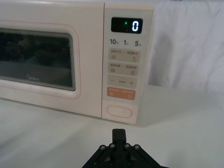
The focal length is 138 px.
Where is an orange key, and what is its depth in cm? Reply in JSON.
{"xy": [121, 93], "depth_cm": 28.6}
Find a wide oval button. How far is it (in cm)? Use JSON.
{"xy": [119, 112], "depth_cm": 30.8}
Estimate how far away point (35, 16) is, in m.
0.259
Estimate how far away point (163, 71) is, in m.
0.591
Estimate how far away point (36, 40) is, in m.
0.285
